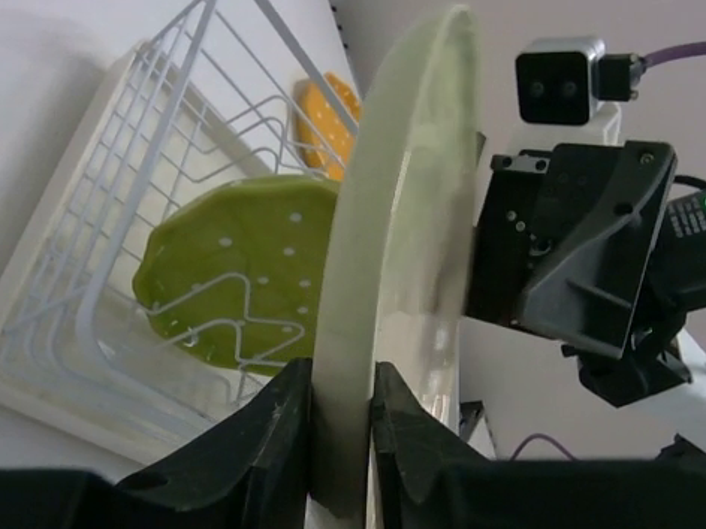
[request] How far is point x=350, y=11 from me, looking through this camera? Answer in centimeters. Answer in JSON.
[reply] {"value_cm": 98.3}
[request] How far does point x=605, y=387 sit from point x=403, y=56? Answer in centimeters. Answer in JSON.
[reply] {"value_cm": 31.2}
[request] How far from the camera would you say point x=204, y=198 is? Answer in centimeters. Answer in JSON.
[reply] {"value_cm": 33.7}
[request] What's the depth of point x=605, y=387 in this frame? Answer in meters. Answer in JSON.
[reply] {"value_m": 0.375}
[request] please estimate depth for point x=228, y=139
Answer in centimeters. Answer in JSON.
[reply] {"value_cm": 54.1}
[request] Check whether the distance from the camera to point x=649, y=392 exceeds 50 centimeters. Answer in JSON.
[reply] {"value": false}
